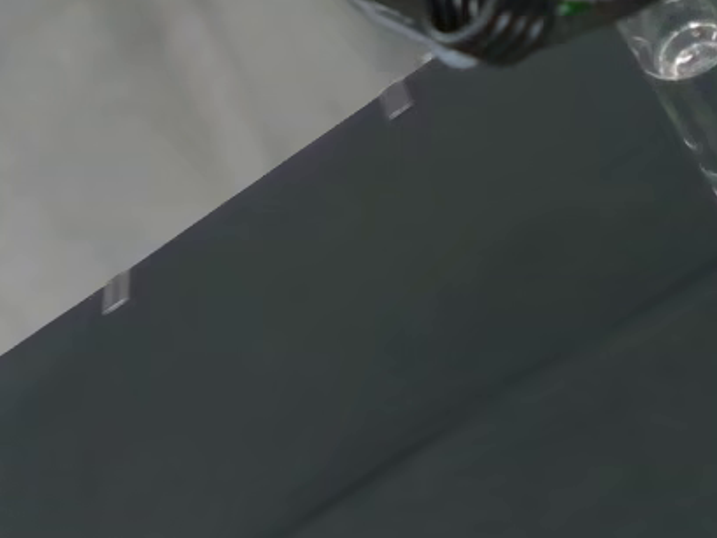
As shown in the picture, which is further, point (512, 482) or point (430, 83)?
point (430, 83)

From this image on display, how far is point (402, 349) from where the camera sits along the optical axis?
58.5cm

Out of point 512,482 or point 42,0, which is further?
point 42,0

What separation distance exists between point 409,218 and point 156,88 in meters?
0.745

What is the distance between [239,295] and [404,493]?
23.5cm

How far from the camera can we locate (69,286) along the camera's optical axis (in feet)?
4.406

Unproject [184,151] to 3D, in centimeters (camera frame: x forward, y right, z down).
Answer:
(136.5, -22.1, -15.0)

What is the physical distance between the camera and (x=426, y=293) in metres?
0.604

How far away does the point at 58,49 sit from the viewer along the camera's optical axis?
1.268 m

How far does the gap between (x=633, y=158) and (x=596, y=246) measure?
0.062 m

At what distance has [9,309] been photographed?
4.407 feet

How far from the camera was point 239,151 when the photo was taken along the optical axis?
138.9 centimetres

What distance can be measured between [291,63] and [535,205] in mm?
815

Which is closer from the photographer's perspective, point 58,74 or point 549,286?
point 549,286

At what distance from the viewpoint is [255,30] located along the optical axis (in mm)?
1328

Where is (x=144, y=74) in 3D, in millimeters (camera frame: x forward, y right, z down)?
(1310, -262, -239)

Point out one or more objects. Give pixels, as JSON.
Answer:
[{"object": "tube", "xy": [712, 107]}]

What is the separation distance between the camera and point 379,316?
2.018ft
